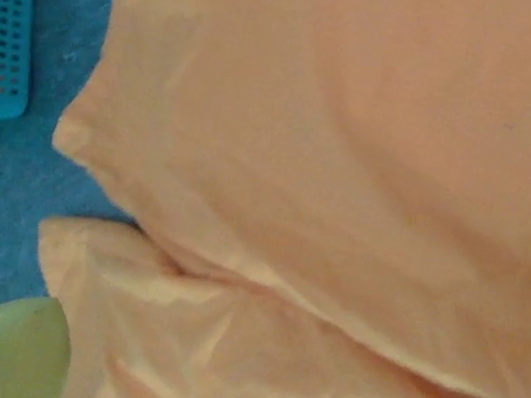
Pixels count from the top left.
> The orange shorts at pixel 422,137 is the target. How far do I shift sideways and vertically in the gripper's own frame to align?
right: 4.1 centimeters, down: 6.4 centimeters
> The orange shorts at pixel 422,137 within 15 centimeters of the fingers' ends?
no
